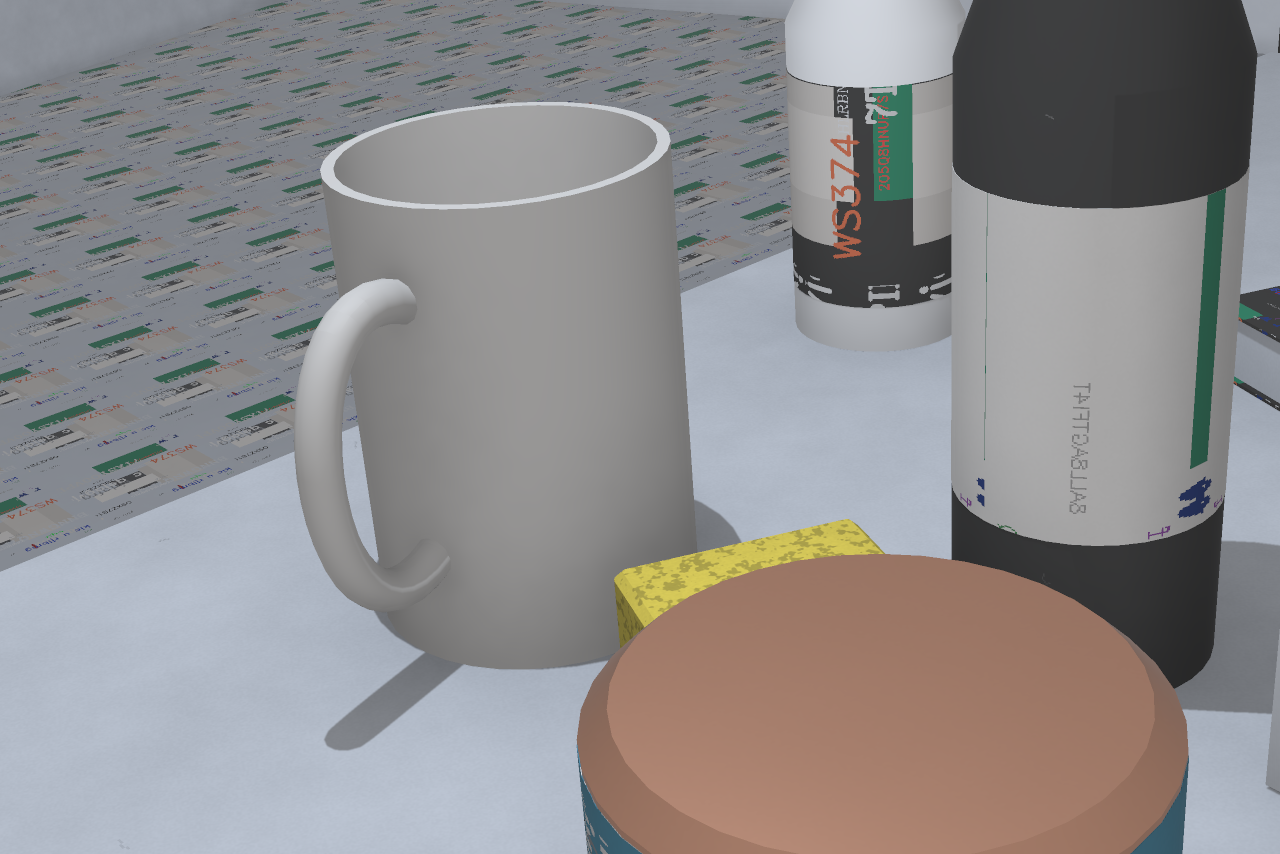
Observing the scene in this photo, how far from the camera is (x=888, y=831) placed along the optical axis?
20.2 cm

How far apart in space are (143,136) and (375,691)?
3297 mm

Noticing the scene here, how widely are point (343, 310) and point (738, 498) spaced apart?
0.156 metres

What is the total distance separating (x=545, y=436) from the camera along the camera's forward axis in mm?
413

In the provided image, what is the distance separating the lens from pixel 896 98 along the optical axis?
556 millimetres

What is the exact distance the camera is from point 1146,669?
227 millimetres

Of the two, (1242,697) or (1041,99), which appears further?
(1242,697)

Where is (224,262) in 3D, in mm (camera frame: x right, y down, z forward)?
(-642, -254, 2870)

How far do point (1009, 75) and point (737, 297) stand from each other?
0.286 metres

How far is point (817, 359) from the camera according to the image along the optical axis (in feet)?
1.934

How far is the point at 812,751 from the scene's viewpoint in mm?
216

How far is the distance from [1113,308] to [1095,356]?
0.43 inches

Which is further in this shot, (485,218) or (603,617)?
(603,617)

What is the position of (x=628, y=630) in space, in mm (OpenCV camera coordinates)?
(-3, 45, 414)

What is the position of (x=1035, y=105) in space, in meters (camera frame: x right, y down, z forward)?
(0.076, -0.062, 0.357)

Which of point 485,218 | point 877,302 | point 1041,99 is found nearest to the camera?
point 1041,99

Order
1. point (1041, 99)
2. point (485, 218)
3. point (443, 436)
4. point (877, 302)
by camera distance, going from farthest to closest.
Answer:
1. point (877, 302)
2. point (443, 436)
3. point (485, 218)
4. point (1041, 99)

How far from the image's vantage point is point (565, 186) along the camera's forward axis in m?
0.465

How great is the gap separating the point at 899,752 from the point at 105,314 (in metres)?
2.624

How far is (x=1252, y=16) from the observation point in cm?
350.3

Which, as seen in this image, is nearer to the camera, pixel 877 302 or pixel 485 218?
pixel 485 218

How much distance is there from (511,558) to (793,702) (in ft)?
0.676

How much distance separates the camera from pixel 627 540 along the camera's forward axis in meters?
0.433
